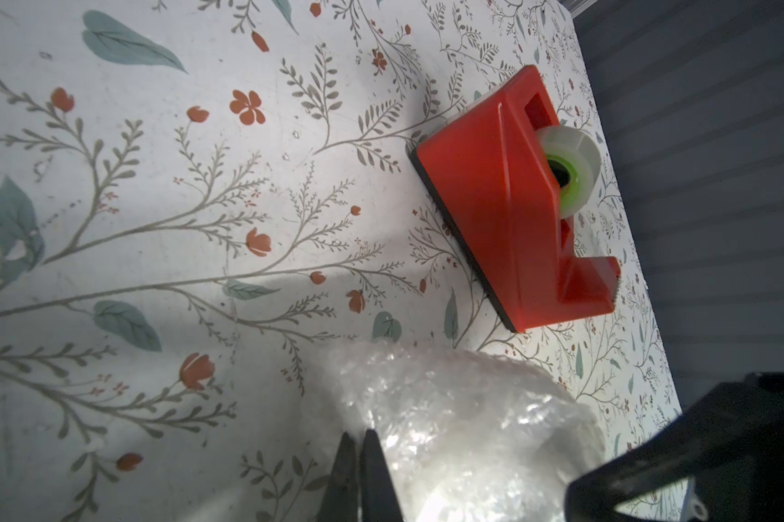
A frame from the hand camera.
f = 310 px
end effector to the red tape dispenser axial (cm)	11.8
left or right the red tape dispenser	right
